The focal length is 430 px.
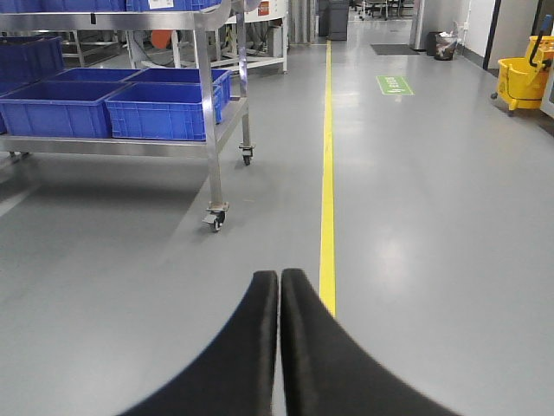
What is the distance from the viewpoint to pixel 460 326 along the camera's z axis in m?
1.374

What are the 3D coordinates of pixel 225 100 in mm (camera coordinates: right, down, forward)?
(-267, -484, 2226)

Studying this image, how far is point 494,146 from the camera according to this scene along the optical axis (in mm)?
2744

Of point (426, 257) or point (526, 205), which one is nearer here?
point (426, 257)

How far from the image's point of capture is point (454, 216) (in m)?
1.983

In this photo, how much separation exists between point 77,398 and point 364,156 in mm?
1971

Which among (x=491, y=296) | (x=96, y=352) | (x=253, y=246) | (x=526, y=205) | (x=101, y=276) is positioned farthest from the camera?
(x=526, y=205)

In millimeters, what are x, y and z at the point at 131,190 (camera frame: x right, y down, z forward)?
(-777, -18, 2297)

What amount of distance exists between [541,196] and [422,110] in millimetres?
1476

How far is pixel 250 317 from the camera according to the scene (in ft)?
0.295

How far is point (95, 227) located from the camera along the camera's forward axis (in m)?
1.960

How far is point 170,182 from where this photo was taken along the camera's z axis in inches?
93.39

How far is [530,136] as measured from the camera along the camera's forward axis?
2.907 meters

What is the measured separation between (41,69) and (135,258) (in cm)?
124.8

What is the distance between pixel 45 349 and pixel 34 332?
10.3 cm

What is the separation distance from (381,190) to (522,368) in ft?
3.725

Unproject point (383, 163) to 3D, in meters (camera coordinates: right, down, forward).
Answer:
(0.622, -0.178, 2.529)

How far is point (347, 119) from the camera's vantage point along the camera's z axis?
326.9 centimetres

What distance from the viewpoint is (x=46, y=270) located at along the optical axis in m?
1.680

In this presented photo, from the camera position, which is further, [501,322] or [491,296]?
[491,296]

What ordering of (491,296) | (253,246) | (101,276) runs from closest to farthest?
(491,296), (101,276), (253,246)

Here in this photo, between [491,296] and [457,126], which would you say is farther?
[457,126]

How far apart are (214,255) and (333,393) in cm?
171.7
